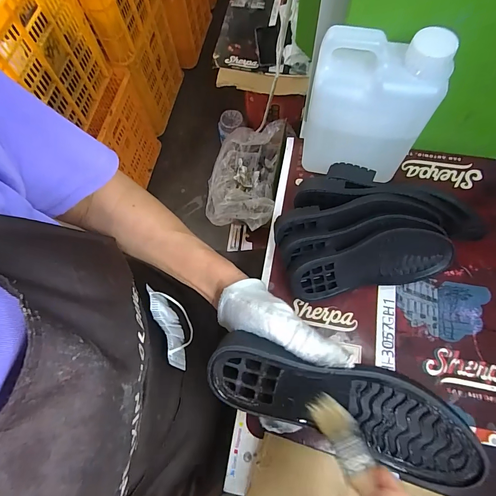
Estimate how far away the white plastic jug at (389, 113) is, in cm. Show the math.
Endpoints: (309, 97), (444, 97)
Physical size: about 15.4 cm
Size in the image = 444 - 309 = 135 px
Focal length: about 320 px
Depth = focal length * physical size / size in the image = 320 * 15.4 / 135 = 36.5 cm
